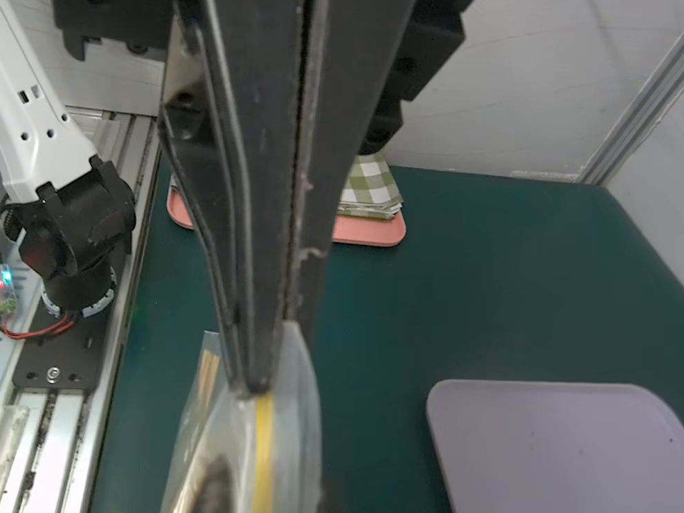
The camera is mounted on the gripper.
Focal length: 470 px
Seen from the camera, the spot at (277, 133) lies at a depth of 8.7 cm.
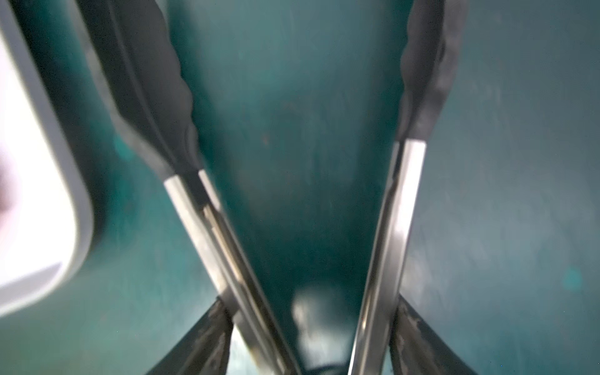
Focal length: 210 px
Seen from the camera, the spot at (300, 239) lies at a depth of 9.7 cm.
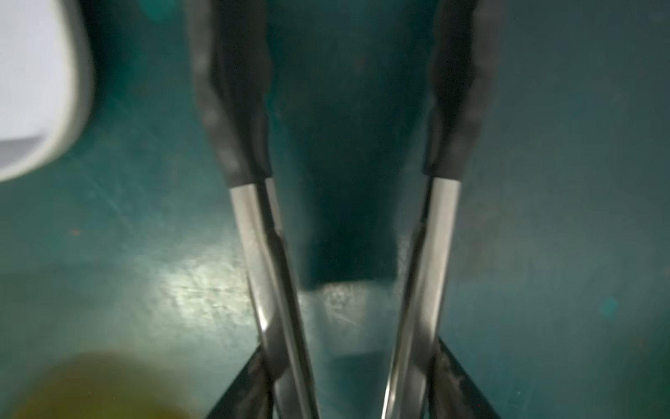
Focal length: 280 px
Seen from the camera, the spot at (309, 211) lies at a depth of 10.9 cm.
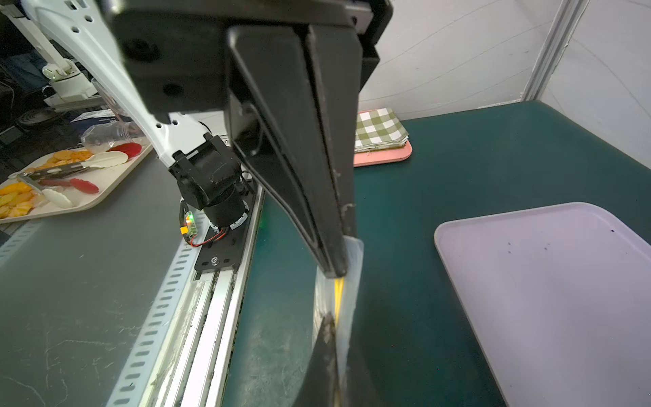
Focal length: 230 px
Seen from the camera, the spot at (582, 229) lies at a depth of 35.1 cm.
